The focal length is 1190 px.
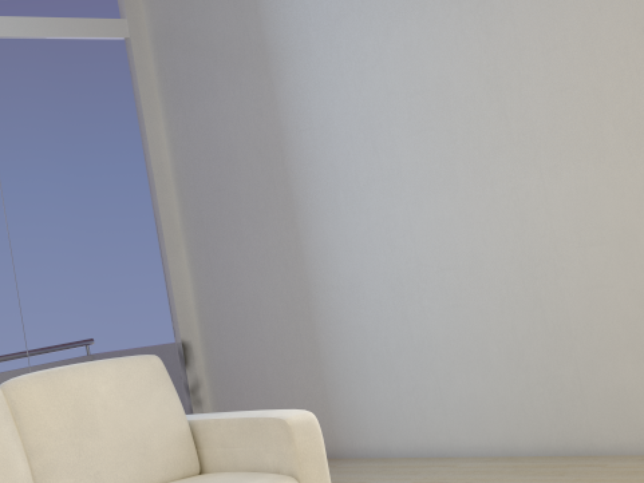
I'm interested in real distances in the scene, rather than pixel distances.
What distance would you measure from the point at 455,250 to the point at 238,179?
5.80ft

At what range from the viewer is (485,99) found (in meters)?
5.62

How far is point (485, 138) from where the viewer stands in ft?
18.5

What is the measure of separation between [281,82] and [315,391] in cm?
177

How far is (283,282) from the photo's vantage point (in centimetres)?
693

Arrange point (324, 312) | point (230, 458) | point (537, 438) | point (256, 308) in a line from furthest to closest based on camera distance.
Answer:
point (256, 308)
point (324, 312)
point (537, 438)
point (230, 458)

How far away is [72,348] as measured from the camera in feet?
23.3

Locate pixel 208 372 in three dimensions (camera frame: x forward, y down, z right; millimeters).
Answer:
(7597, 828, -716)

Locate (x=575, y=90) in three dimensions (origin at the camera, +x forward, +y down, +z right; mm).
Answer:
(5216, -673, 1127)

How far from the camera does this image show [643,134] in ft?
16.3

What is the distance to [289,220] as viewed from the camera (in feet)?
22.4

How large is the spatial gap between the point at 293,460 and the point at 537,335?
6.07 feet

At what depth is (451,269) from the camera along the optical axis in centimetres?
590

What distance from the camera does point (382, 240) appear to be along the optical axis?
6262mm

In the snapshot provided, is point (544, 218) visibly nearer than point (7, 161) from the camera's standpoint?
Yes

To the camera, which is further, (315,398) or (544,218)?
(315,398)

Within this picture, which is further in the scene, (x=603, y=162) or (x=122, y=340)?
(x=122, y=340)

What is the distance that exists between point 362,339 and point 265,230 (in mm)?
968

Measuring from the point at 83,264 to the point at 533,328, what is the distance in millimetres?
2957

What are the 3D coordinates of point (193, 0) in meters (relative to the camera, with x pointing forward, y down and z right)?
(7.29, -1.48, -0.79)

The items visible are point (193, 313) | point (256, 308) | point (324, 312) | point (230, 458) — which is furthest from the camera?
point (193, 313)

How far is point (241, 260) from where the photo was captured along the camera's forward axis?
7206 millimetres

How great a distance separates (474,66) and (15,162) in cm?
290
